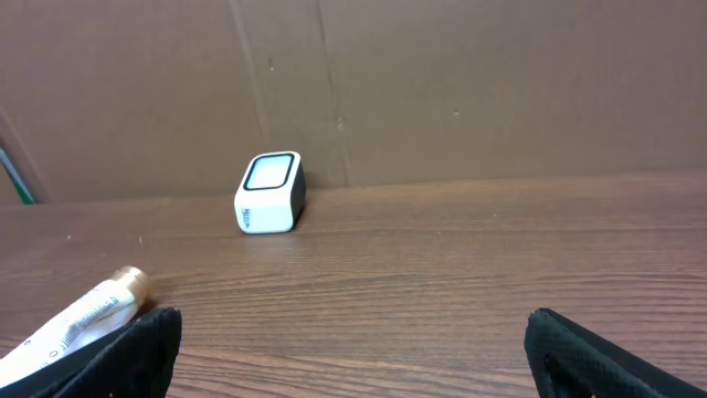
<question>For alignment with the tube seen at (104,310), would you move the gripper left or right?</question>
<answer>Horizontally, the tube seen at (104,310) is offset from the gripper to the left.</answer>
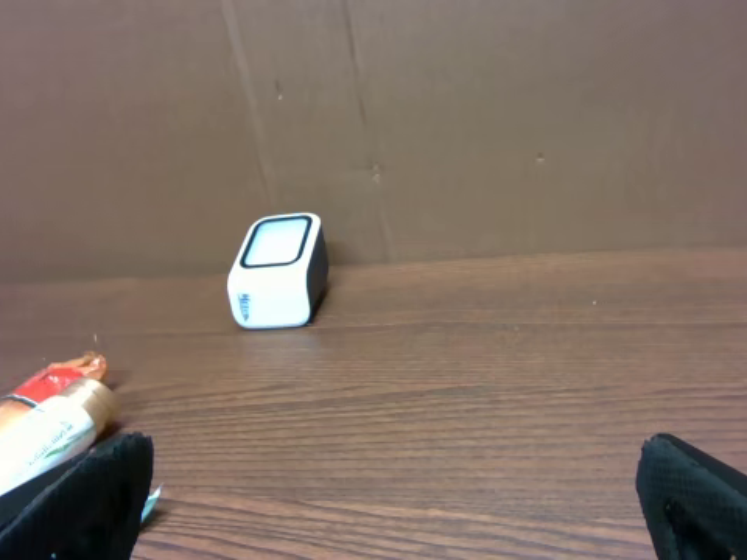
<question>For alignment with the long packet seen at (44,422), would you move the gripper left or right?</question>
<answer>Horizontally, the long packet seen at (44,422) is offset from the gripper to the left.</answer>
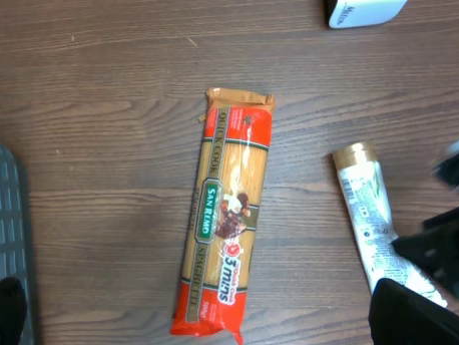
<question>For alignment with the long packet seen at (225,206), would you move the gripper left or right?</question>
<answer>Horizontally, the long packet seen at (225,206) is offset from the gripper to the right.</answer>
